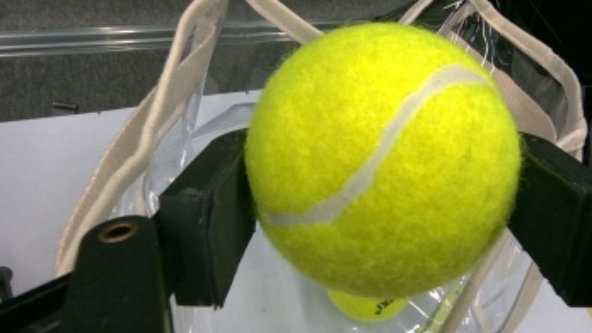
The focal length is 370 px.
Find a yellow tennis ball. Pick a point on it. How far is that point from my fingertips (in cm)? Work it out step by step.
Where the fingertips would meet: at (375, 152), depth ≈ 11.2 cm
Yellow tennis ball: at (365, 308), depth ≈ 24.9 cm
Forward = object depth - fingertip depth = 24.9 - 11.2 = 13.7 cm
Right of the fingertips ≈ 0.5 cm
Down from the fingertips ≈ 11.3 cm
Total distance = sqrt(forward^2 + right^2 + down^2) = sqrt(13.7^2 + 0.5^2 + 11.3^2) = 17.8 cm
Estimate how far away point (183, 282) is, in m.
0.071
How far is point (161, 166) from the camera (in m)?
0.307
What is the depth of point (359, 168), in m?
0.068
